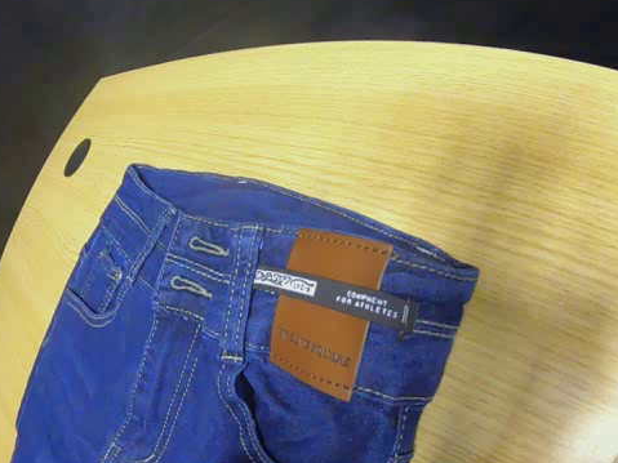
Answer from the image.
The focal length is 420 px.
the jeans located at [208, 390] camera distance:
6.6 inches.
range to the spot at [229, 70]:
11.7 inches.
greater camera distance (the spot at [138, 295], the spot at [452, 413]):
The spot at [138, 295].
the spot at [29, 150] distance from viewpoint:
17.9 inches.
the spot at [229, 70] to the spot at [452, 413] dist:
11.8 inches.
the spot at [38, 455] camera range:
9.2 inches.
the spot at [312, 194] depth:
7.8 inches.
